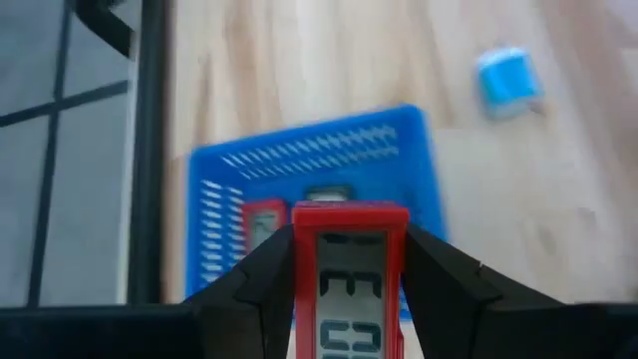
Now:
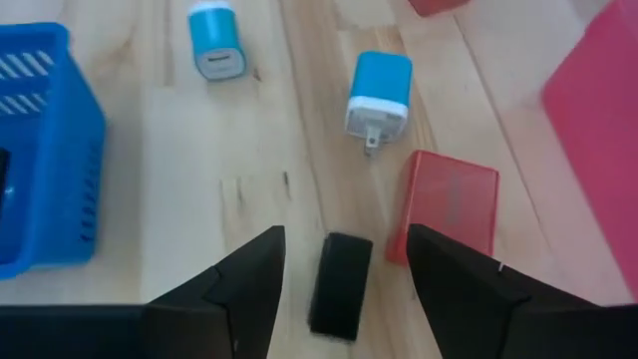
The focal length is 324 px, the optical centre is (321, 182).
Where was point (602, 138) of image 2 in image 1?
out of view
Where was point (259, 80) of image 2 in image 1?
[539, 113]
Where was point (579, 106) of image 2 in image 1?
out of view
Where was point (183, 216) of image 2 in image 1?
[492, 249]
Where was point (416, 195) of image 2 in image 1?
out of view
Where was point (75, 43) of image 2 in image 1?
[360, 92]
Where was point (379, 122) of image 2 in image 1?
out of view
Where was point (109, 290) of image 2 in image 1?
hidden
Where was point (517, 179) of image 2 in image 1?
out of view
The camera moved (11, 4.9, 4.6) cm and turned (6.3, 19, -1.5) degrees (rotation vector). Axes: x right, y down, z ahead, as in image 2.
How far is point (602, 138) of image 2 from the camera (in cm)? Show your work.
Same point in image 1: out of view, so can't triangulate
Depth by eye ≈ 17.0 cm
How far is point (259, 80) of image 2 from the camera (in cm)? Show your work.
Same point in image 1: (539, 113)
Lens distortion: small
With the camera's turn undone = (539, 113) rotated by (-6.3, -19, 1.5) degrees = (406, 160)
Parallax in x = 406 - 259 = 147 px
Pixels from centre = 406 - 321 = 85 px
Depth = (focal length × move right - pixels from centre × move ahead) / parallax = (324 × 11 - 85 × 4.6) / 147 = (3564 - 391) / 147 = 3173 / 147 = 21.6 cm
